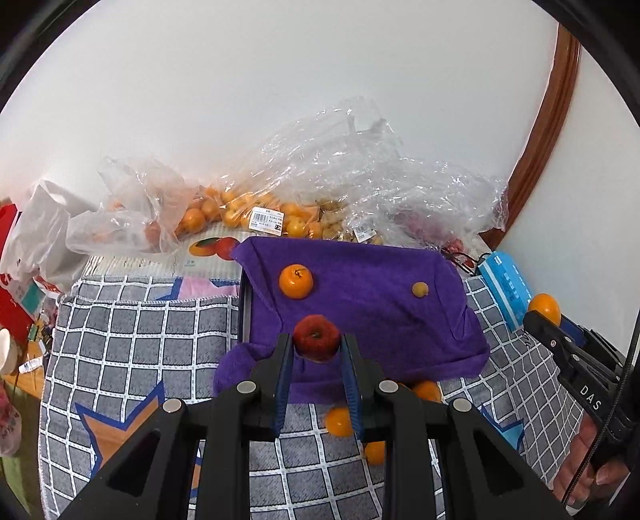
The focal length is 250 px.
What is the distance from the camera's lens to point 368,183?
0.37m

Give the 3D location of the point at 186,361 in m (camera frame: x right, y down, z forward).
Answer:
(-0.142, 0.091, 0.232)

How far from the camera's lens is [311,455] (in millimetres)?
197

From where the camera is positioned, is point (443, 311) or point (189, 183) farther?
point (189, 183)

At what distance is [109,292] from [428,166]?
488 millimetres

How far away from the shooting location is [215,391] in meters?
0.21

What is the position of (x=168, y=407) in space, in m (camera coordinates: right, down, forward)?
(-0.047, 0.041, 0.060)

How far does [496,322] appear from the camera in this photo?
1.143ft

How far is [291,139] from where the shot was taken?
31.6 cm

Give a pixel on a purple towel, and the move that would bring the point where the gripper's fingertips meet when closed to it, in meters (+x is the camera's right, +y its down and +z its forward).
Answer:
(371,312), offset (0.075, 0.011, 0.192)

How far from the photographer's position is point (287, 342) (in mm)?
106

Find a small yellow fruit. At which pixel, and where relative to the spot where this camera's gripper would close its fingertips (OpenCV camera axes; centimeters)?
(420,288), offset (15.9, -1.9, 22.0)

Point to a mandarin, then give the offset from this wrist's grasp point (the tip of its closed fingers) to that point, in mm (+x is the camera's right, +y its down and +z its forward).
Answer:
(296, 281), offset (-23, -31, 163)

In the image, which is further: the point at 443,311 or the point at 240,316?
the point at 443,311

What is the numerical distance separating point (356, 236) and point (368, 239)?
2.3 centimetres

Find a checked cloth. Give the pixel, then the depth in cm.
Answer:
[140, 340], 23.2 cm

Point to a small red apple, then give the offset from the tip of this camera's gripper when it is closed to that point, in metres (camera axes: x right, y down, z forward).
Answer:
(315, 338), offset (0.000, -0.006, -0.016)

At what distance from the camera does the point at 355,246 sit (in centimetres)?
36.4

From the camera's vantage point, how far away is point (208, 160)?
374mm

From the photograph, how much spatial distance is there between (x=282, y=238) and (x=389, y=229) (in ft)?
0.58

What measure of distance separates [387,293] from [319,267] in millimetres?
106

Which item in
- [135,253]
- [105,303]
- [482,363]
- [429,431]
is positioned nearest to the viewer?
[429,431]
